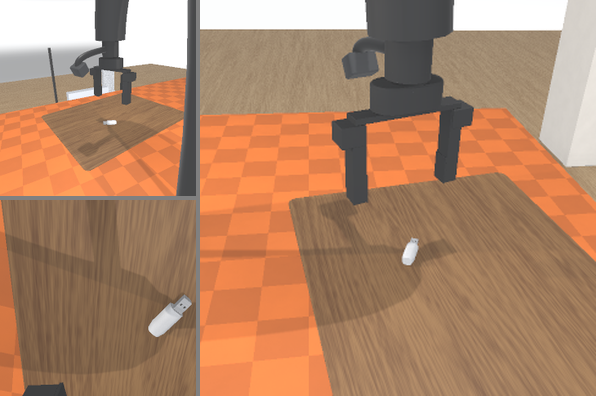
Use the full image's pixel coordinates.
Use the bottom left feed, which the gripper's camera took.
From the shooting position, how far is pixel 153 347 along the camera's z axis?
21.2 centimetres

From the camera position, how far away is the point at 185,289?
0.183m

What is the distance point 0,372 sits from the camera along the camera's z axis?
25.3cm

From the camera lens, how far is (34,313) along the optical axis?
8.51 inches

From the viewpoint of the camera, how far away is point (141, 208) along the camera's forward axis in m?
0.164

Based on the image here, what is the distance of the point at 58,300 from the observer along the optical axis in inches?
8.14

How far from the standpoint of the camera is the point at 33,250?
0.192 meters

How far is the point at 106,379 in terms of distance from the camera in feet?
0.780
